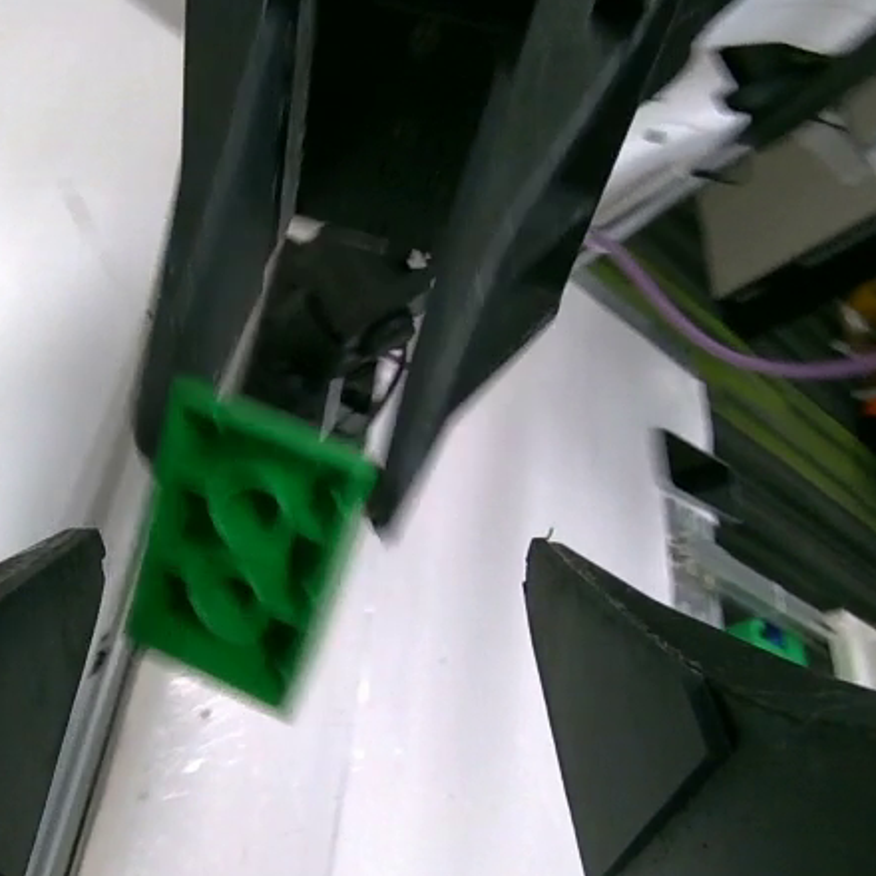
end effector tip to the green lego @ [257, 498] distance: 0.028 m
